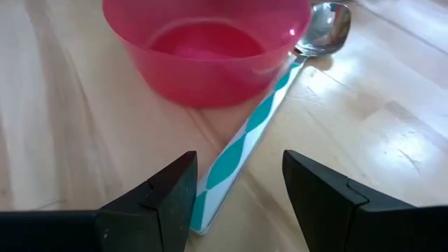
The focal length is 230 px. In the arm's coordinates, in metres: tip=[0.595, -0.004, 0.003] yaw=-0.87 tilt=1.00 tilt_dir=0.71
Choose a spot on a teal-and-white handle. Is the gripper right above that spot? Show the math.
Teal-and-white handle: at (245, 136)
Where the gripper would land: (244, 171)
Error right in the picture ≈ 0.001 m
Error up in the picture ≈ 0.020 m
Picture right, in the arm's axes = (cos(yaw), sin(yaw)) = (cos(-0.87), sin(-0.87)) = (0.645, -0.764)
Picture up, in the arm's axes = (-sin(yaw), cos(yaw)) = (0.764, 0.645)
Move = error right × picture right + error up × picture up = 0.001 × (0.645, -0.764) + 0.020 × (0.764, 0.645) = (0.016, 0.012) m
Target = tip + move = (0.595, -0.004) + (0.016, 0.012) = (0.611, 0.008) m
Length of the move = √(0.016² + 0.012²) = 0.02000 m
Lined up (within 0.02 m)? 0.02000 ≥ 0.02, so no
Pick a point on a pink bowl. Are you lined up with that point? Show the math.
Pink bowl: at (206, 49)
Where the gripper would land: (244, 171)
Error right in the picture ≈ -0.024 m
Error up in the picture ≈ 0.097 m
Picture right, in the arm's axes = (cos(yaw), sin(yaw)) = (cos(-0.87), sin(-0.87)) = (0.645, -0.764)
Picture up, in the arm's axes = (-sin(yaw), cos(yaw)) = (0.764, 0.645)
Move = error right × picture right + error up × picture up = -0.024 × (0.645, -0.764) + 0.097 × (0.764, 0.645) = (0.059, 0.081) m
Target = tip + move = (0.595, -0.004) + (0.059, 0.081) = (0.654, 0.077) m
Length of the move = √(0.059² + 0.081²) = 0.100 m
Lined up (within 0.02 m)? 0.100 ≥ 0.02, so no
